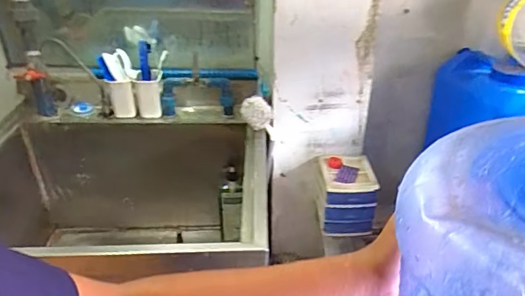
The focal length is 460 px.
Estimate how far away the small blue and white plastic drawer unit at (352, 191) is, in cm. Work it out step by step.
Endpoints: (348, 156), (348, 236)
True size ≈ 21.8 cm
Apparent size = 236 - 156 = 80 px
Distance = focal length × true size / apparent size = 460 × 21.8 / 80 = 125.3 cm
